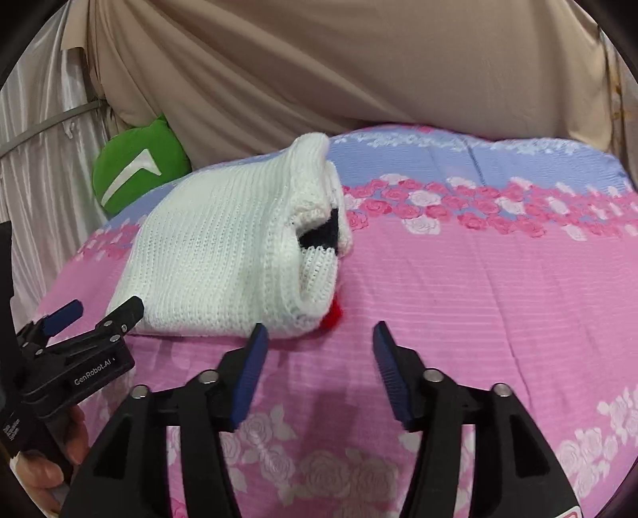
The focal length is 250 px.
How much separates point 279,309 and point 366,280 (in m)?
0.079

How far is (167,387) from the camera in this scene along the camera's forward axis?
12.1 cm

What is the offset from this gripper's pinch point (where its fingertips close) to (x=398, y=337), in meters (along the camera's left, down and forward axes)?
(-0.046, 0.005, 0.008)

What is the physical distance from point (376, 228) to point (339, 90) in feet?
1.147

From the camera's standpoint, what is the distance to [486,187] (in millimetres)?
236

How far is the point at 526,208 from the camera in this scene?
7.69 inches

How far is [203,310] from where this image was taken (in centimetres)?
13.5

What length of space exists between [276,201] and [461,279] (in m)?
0.139

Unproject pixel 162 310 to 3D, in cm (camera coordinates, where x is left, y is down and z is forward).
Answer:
(11.0, 3.0, 14.5)

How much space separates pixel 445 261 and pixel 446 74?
380mm

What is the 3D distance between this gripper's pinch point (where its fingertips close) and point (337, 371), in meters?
0.023

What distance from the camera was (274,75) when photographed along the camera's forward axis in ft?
1.258

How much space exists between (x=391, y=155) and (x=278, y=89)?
0.301 m

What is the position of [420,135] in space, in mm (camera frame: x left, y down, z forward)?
(-181, -238, 373)

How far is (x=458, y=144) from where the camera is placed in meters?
0.331

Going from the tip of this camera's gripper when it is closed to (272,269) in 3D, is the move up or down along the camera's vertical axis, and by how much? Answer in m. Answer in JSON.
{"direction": "up", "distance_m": 0.035}

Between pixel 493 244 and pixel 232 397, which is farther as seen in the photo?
pixel 493 244

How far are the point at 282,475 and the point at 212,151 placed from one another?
65.5 cm

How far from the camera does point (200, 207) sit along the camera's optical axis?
0.191 m

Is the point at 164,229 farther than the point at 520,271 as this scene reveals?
Yes

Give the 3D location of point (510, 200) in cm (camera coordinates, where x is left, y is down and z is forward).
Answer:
(-21.7, -7.7, 21.1)

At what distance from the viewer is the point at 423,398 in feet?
0.225

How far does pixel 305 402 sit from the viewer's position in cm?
12.0

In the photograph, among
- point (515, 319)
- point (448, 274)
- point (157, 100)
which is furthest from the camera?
point (157, 100)

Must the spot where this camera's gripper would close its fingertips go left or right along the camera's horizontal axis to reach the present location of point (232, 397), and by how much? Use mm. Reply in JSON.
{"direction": "left", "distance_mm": 30}

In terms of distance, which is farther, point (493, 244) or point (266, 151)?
point (266, 151)

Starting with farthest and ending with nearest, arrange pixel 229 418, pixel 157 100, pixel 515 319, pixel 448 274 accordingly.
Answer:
pixel 157 100 > pixel 448 274 > pixel 515 319 > pixel 229 418
